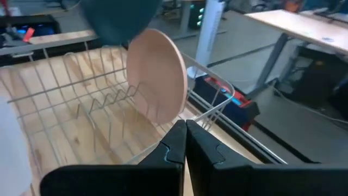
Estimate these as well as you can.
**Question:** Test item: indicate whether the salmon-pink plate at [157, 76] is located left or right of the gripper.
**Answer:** Left

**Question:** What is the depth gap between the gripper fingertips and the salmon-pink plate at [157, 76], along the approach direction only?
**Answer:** Roughly 25.7 cm

